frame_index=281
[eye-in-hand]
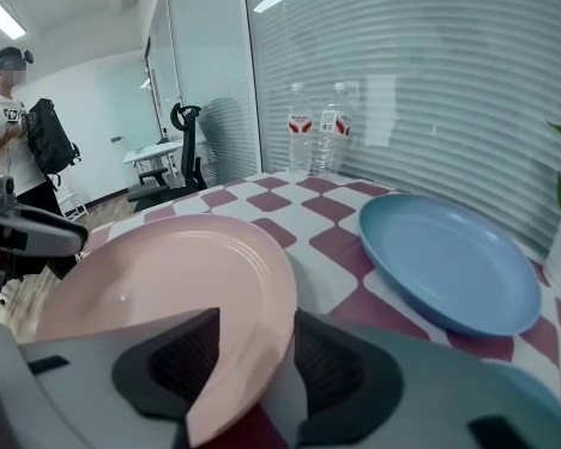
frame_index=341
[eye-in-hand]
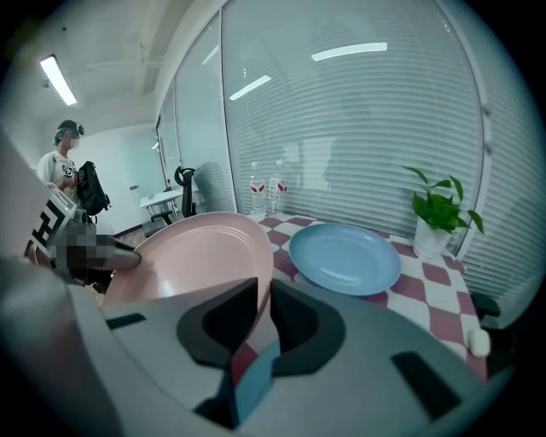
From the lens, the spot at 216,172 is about 0.90 m away.
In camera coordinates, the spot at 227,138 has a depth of 0.69 m.
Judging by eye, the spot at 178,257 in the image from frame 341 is 0.17 m from the camera.
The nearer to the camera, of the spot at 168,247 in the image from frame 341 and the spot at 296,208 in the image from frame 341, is the spot at 168,247 in the image from frame 341.
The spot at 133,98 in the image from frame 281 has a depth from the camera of 2.04 m.
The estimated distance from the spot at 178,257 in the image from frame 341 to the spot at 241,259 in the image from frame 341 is 0.10 m.
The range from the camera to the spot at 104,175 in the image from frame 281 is 2.22 m.
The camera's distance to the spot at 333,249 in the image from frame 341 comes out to 0.30 m.
